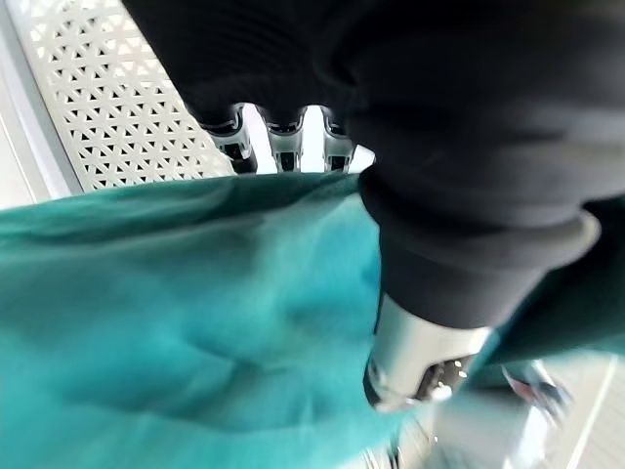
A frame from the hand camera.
the spot at pixel (418, 383) or the spot at pixel (403, 164) farther away - the spot at pixel (418, 383)
the spot at pixel (406, 224) camera range - 2.9 in
farther object (the spot at pixel (361, 106) | the spot at pixel (293, 96)) - the spot at pixel (293, 96)
depth of the spot at pixel (402, 194) - 2.8 in
the spot at pixel (366, 200) range from camera - 3.3 in
